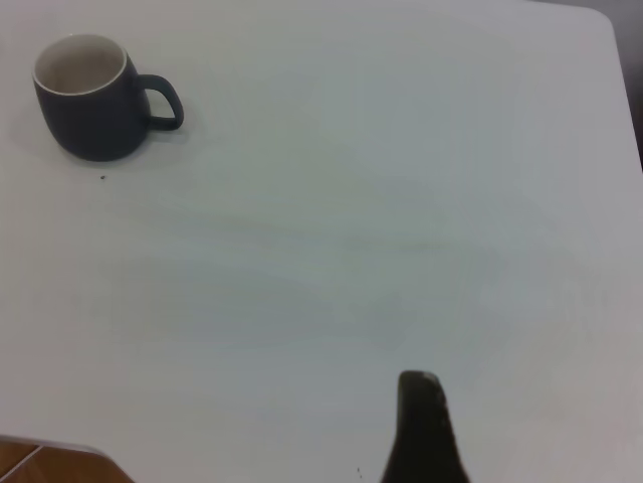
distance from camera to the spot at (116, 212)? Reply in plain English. In this image, the depth of the spot at (116, 212) is roughly 557 millimeters.
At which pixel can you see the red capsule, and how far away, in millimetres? I don't see any red capsule in this image.
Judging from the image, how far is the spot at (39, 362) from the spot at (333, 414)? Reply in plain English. The Euclidean distance from the spot at (39, 362) to the spot at (333, 414) measures 233 millimeters.
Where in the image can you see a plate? No plate in view, so I can't say.
